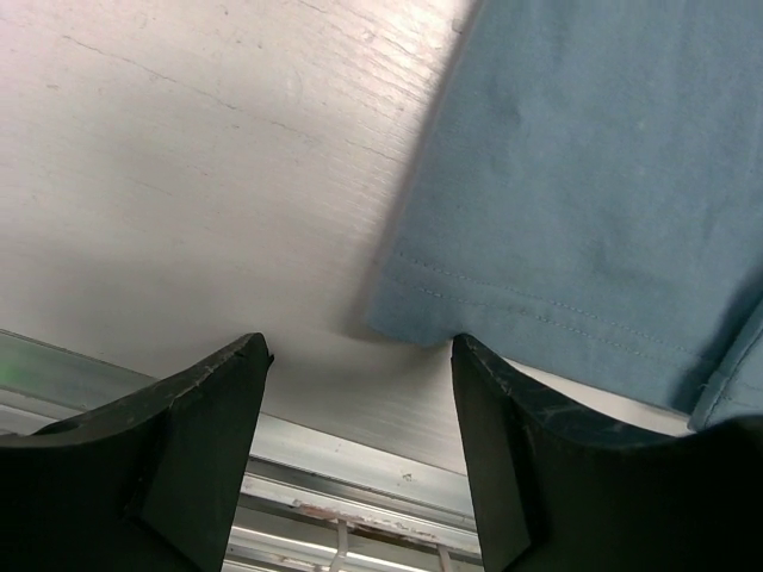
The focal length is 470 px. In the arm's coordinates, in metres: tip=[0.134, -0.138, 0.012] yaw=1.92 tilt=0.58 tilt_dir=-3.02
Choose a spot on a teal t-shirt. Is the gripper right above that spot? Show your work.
Teal t-shirt: pixel (572, 179)
Going straight down, the gripper lands at: (354, 338)
Error right in the picture: about 0.067 m
Error up in the picture: about 0.050 m
Picture right, in the arm's axes = (cos(yaw), sin(yaw)) = (cos(1.92), sin(1.92)) = (-0.342, 0.940)
Picture up, in the arm's axes = (-sin(yaw), cos(yaw)) = (-0.940, -0.342)
Move = error right * picture right + error up * picture up = 0.067 * (-0.342, 0.940) + 0.050 * (-0.940, -0.342) = (-0.070, 0.046) m
New position = tip + move = (0.134, -0.138) + (-0.070, 0.046) = (0.064, -0.092) m
Distance to move = sqrt((-0.070)^2 + 0.046^2) = 0.084 m
Lined up (within 0.02 m)? 0.084 >= 0.02, so no
